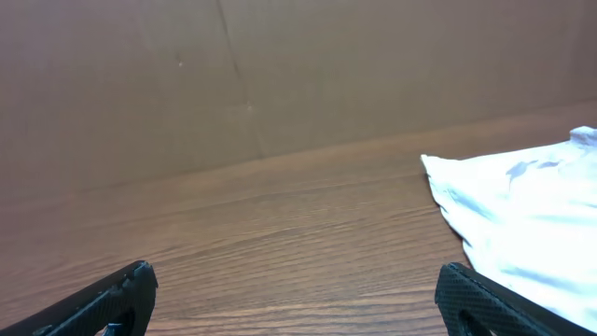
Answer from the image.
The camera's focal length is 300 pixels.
Does the end effector have to travel left to line up with the clothes at pixel (532, 219)? Yes or no? Answer: No.
Robot self-check: advance 0.5 meters in gripper direction; still short of the clothes at pixel (532, 219)? Yes or no? Answer: No.
